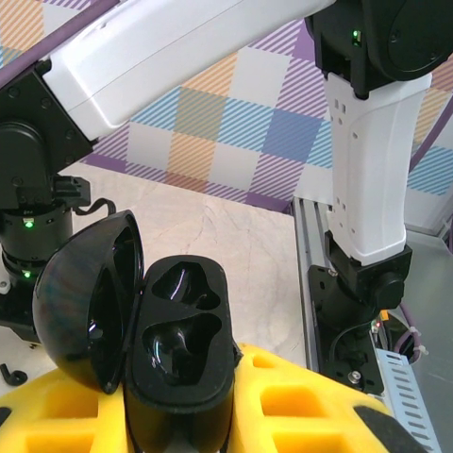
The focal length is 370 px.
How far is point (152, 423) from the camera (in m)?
0.06
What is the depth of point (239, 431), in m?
0.06
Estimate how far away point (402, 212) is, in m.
0.35
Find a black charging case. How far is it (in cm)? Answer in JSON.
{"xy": [182, 326], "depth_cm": 7.9}
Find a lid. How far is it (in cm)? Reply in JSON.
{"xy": [85, 302], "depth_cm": 6.8}
